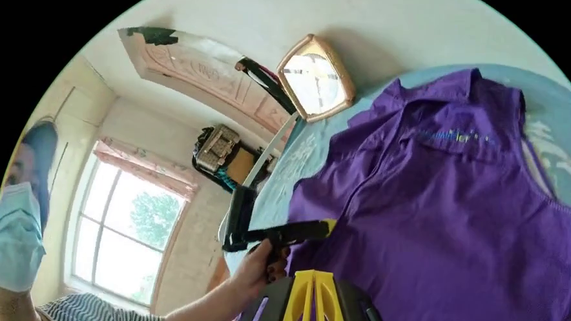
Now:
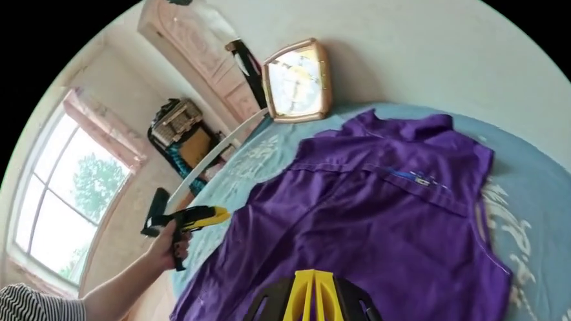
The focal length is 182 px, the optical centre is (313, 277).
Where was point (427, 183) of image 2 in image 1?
[468, 138]
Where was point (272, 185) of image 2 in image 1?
[316, 178]
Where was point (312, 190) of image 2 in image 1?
[357, 172]
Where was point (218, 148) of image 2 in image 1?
[260, 161]
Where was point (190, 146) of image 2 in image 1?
[236, 166]
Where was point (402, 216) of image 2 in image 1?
[451, 177]
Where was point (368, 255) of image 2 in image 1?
[422, 224]
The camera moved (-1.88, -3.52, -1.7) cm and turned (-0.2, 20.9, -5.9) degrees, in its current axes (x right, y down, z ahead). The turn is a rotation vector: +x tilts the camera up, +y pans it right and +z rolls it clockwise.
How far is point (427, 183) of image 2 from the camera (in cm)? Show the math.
In image 1: (468, 138)
Lens distortion: too large to triangulate
Depth ≈ 32.4 cm
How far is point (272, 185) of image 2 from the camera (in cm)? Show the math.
In image 1: (316, 178)
Lens distortion: too large to triangulate
Depth ≈ 53.7 cm
